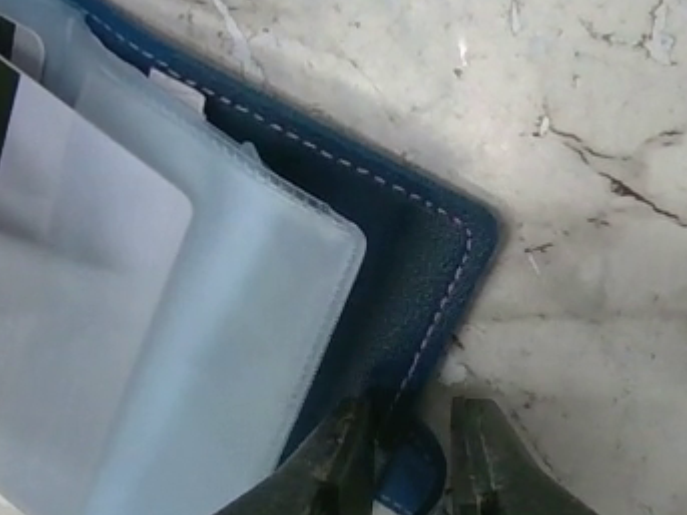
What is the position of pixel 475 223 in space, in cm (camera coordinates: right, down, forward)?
(2.1, -0.5, 13.5)

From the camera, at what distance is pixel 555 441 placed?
144 mm

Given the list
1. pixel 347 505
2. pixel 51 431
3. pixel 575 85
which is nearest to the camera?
pixel 347 505

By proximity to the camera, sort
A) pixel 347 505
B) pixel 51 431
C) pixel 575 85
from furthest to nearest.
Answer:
pixel 51 431, pixel 575 85, pixel 347 505

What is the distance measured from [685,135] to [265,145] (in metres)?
0.07

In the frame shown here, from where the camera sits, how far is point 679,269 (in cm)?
12.5

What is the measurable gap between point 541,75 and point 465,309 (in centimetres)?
4.0

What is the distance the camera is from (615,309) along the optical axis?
0.13m

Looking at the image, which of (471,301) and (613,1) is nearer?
(613,1)

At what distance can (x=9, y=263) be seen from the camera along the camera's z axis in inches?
6.23

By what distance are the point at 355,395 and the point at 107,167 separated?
0.178 feet

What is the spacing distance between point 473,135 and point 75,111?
0.07 meters

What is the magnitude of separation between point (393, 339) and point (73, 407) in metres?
0.06

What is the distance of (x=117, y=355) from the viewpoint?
0.15m

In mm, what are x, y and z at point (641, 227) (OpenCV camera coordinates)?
(45, -5, 125)

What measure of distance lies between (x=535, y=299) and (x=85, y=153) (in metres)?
0.08

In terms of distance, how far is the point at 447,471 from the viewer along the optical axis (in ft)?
0.49

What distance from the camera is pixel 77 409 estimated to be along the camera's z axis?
0.16m

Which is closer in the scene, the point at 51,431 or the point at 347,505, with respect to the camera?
the point at 347,505

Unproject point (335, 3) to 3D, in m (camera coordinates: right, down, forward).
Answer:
(-0.001, -0.038, 0.134)

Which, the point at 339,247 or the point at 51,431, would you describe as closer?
the point at 339,247

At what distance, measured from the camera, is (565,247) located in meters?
0.13

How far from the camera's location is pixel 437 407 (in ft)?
0.49
